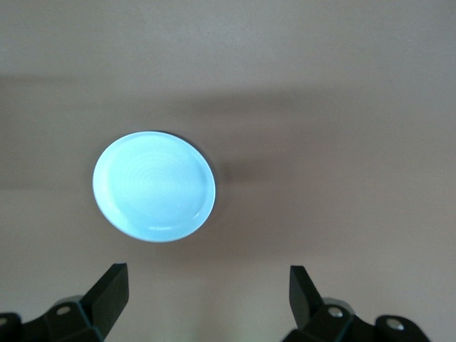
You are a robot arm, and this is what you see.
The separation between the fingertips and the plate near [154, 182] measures 11.8 in.
